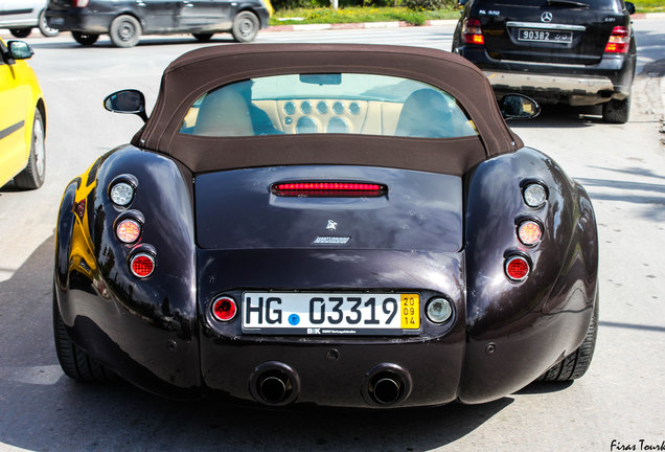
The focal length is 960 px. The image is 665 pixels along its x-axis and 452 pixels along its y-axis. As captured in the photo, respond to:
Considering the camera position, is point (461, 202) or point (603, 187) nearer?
point (461, 202)

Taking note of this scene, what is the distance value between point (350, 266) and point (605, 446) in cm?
121

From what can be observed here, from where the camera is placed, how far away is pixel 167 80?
425cm

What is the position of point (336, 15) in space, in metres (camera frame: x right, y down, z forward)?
(0.12, -6.64, 30.14)

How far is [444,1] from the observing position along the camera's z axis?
3569 centimetres

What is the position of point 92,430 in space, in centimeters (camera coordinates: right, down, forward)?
(-90, 77, 358)

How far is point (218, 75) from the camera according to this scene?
4.23 metres

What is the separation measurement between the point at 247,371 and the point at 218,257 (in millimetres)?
402

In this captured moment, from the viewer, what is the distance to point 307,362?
3.17 m

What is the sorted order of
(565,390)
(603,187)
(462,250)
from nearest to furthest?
(462,250) → (565,390) → (603,187)

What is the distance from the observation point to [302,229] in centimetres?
335

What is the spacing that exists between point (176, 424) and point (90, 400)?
0.43m

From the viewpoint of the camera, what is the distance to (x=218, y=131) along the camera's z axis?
4.06 metres

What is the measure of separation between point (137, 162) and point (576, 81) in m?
7.91

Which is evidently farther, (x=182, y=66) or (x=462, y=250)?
(x=182, y=66)

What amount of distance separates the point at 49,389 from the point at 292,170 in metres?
1.38

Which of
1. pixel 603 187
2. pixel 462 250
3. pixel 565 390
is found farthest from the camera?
pixel 603 187

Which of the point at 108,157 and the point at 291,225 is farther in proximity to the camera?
the point at 108,157

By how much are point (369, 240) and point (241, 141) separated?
34.9 inches

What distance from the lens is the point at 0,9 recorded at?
24.2m

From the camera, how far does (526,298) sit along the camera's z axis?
3342mm

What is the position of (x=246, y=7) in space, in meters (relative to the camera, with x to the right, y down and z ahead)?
(-1.95, -4.94, 21.67)

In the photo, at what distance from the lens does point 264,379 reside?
3.20m
